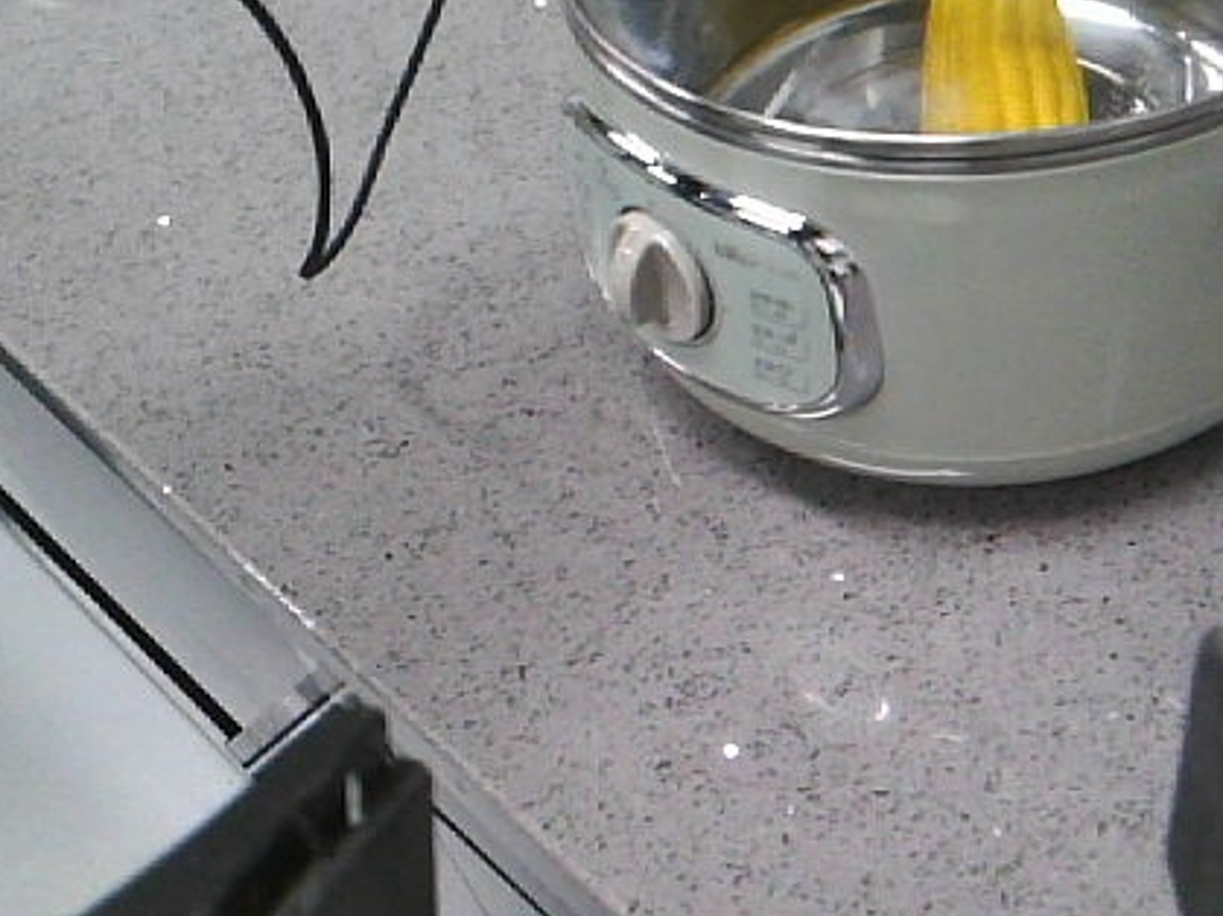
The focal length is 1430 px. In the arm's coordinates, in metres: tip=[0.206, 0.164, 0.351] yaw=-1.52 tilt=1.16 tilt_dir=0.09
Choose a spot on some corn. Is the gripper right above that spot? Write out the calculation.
Corn: at (1002, 74)
Going straight down, the gripper lands: below the image
Gap right in the image ≈ 0.053 m
Gap up in the image ≈ 0.308 m
Image right, in the arm's axes = (cos(yaw), sin(yaw)) = (cos(-1.52), sin(-1.52)) = (0.051, -0.999)
Image up, in the arm's axes = (-sin(yaw), cos(yaw)) = (0.999, 0.051)
Move = gap right × image right + gap up × image up = 0.053 × (0.051, -0.999) + 0.308 × (0.999, 0.051) = (0.310, -0.037) m
Goal = tip + move = (0.206, 0.164) + (0.310, -0.037) = (0.516, 0.127) m
Distance to move = √(0.310² + (-0.037)²) = 0.312 m
Lined up (within 0.02 m)? 0.312 ≥ 0.02, so no
